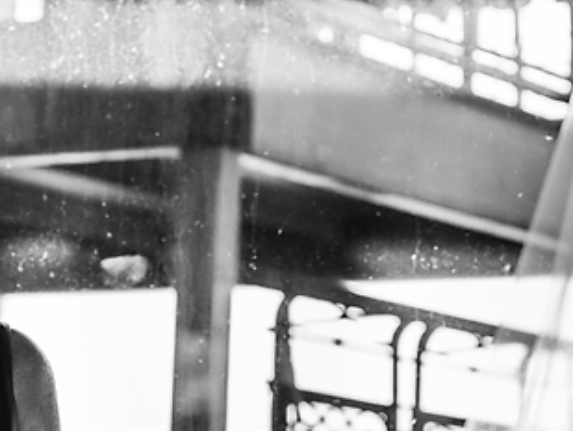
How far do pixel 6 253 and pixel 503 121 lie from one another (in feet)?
2.75

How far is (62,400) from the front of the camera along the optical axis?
112 inches

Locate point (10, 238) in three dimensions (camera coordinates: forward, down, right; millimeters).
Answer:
(2892, 38, -454)

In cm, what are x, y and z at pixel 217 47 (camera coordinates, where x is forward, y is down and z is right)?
(292, -28, -11)

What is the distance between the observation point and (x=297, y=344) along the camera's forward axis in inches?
108

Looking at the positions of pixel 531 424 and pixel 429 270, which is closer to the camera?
pixel 531 424

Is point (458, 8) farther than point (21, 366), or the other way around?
point (458, 8)

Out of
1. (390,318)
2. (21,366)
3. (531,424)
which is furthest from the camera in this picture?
(390,318)

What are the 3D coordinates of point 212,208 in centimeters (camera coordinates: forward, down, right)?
(284, -1, -12)

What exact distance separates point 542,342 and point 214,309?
118 cm

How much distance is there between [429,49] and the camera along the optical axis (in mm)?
2812

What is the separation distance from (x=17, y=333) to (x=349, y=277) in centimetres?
76

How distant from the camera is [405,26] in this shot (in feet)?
9.31

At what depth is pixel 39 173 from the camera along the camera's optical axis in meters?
2.90

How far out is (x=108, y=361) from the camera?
9.31ft

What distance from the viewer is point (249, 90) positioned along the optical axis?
291cm

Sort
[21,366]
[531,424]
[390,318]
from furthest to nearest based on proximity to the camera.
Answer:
1. [390,318]
2. [21,366]
3. [531,424]

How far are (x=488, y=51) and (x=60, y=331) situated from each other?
823 mm

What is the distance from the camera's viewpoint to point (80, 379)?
2.84 metres

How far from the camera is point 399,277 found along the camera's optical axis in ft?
9.04

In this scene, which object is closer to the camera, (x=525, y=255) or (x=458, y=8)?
(x=525, y=255)

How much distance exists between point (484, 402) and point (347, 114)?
1.75ft

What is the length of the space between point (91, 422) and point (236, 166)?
47 cm
